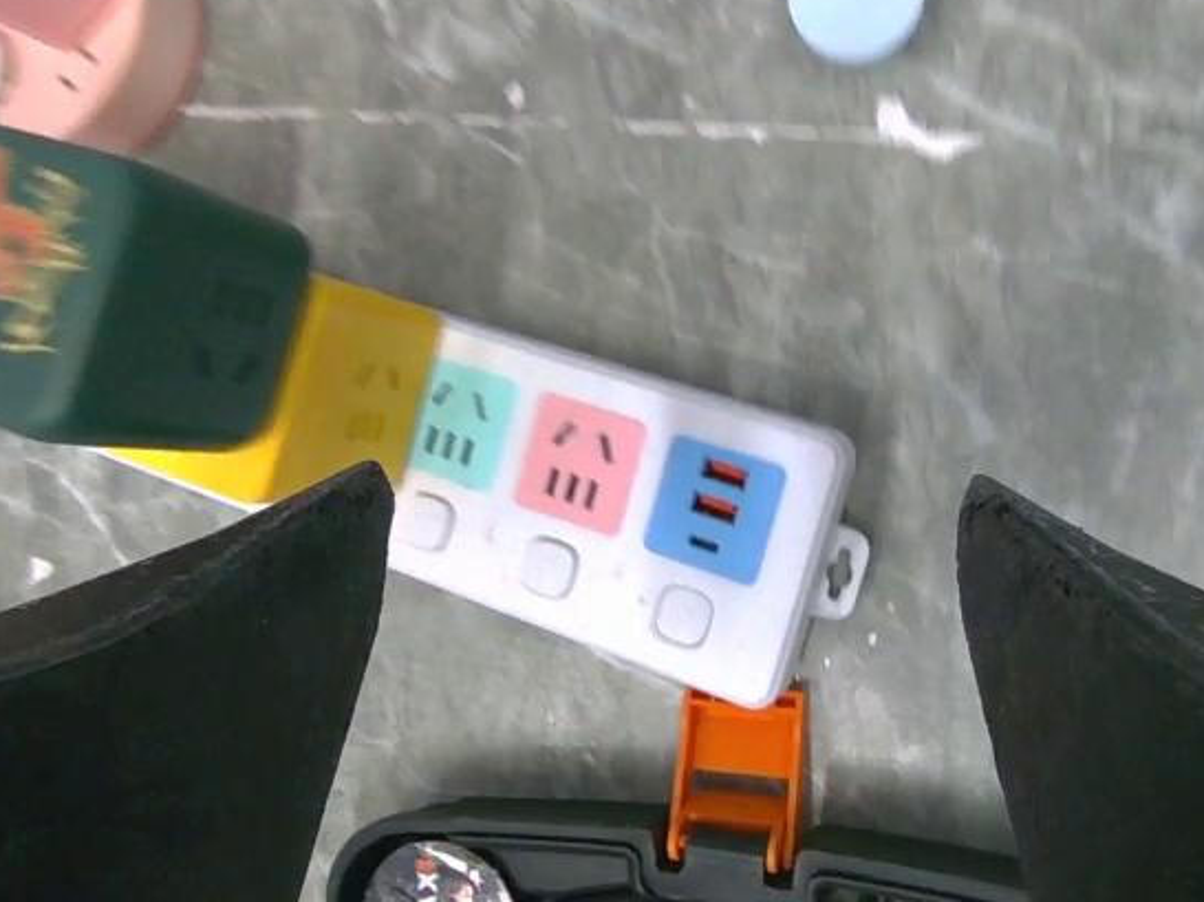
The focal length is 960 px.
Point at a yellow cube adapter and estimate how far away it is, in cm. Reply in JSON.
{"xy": [367, 340], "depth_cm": 26.2}
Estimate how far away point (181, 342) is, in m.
0.197
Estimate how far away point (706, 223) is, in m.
0.300
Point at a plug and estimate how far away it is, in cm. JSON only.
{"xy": [87, 290], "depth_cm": 17.8}
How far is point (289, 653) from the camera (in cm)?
11.2
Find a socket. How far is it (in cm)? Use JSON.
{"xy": [587, 439], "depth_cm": 27.4}
